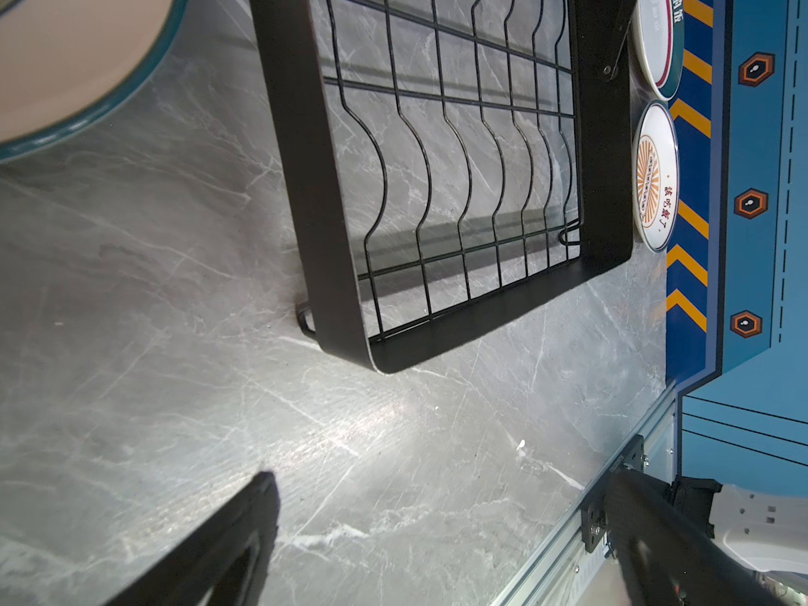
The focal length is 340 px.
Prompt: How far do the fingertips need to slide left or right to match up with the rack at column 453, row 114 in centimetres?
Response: 0.4 centimetres right

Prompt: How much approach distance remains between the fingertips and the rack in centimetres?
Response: 20.7 centimetres

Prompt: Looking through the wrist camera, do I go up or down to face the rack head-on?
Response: up

